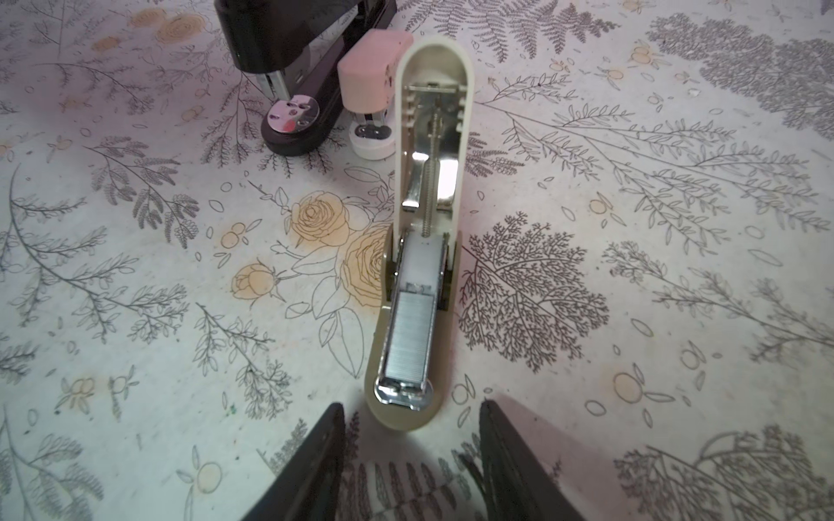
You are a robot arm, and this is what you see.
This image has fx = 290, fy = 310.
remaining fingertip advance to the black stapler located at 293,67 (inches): 3.9
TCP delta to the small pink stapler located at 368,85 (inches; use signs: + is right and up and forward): -0.6, 3.6, 3.1
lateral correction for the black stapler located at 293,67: left
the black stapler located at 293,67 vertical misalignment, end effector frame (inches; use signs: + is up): 3.9
